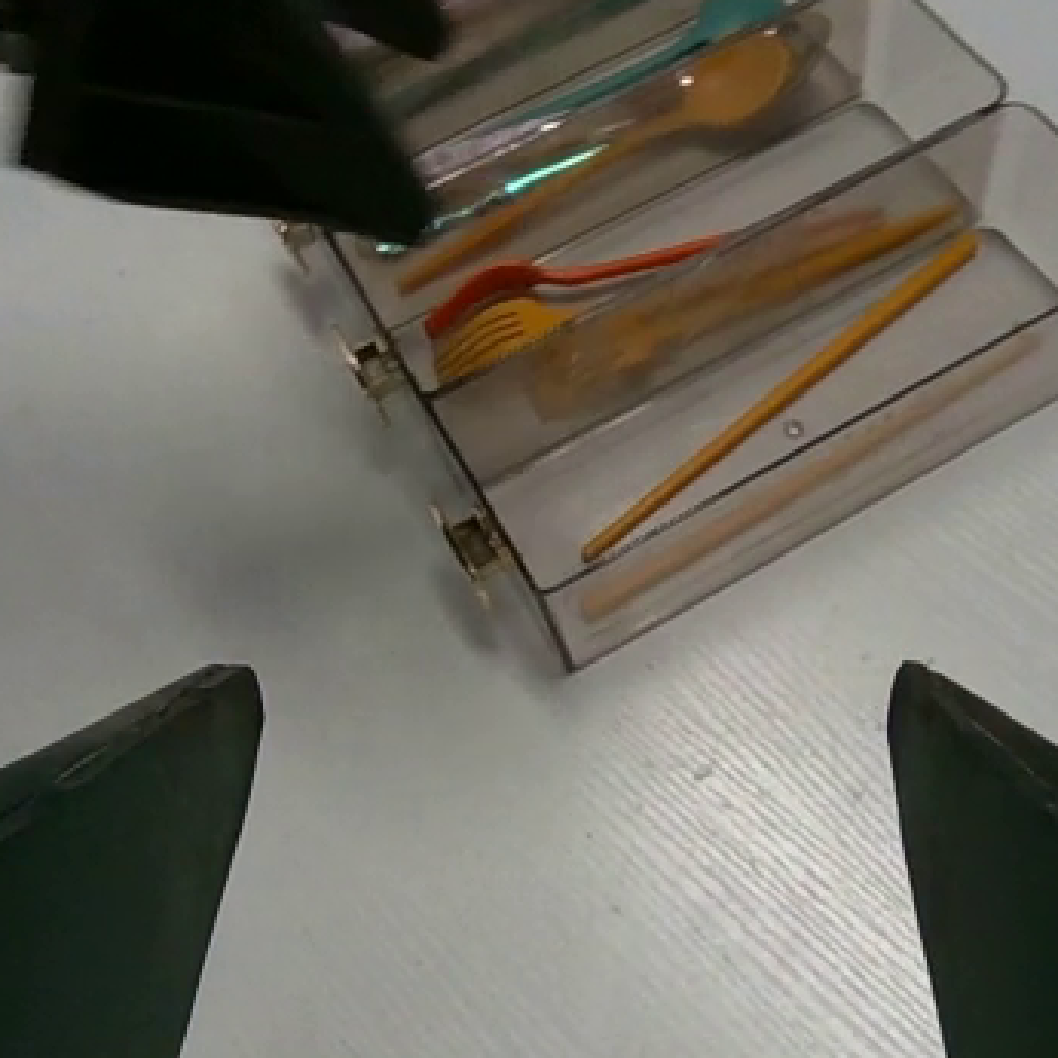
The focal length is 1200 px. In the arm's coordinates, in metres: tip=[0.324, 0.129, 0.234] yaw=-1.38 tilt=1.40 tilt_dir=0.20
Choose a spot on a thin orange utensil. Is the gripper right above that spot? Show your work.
Thin orange utensil: at (958, 255)
Where the gripper would land: (675, 995)
Offset right in the image ≈ 0.110 m
Offset up in the image ≈ 0.256 m
Image right, in the arm's axes = (cos(yaw), sin(yaw)) = (cos(-1.38), sin(-1.38)) = (0.190, -0.982)
Image up, in the arm's axes = (-sin(yaw), cos(yaw)) = (0.982, 0.190)
Move = offset right × image right + offset up × image up = 0.110 × (0.190, -0.982) + 0.256 × (0.982, 0.190) = (0.272, -0.059) m
New position = tip + move = (0.324, 0.129) + (0.272, -0.059) = (0.596, 0.070) m
Distance to move = √(0.272² + (-0.059)²) = 0.278 m
Lined up (within 0.02 m)? 0.278 ≥ 0.02, so no
